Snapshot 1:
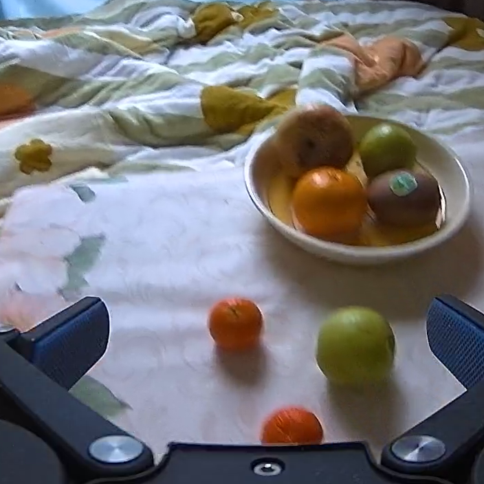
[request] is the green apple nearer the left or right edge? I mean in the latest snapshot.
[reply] right
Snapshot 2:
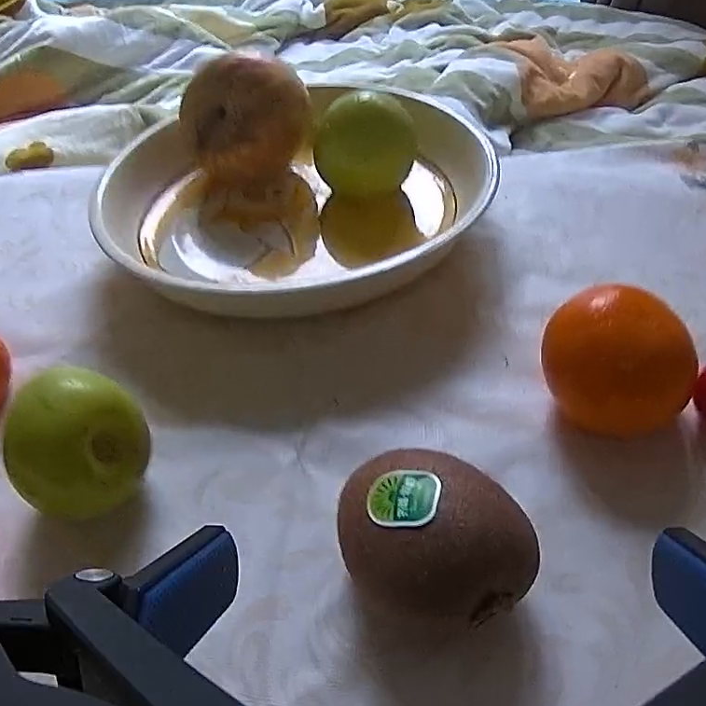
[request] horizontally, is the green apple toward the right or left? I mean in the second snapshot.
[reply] left
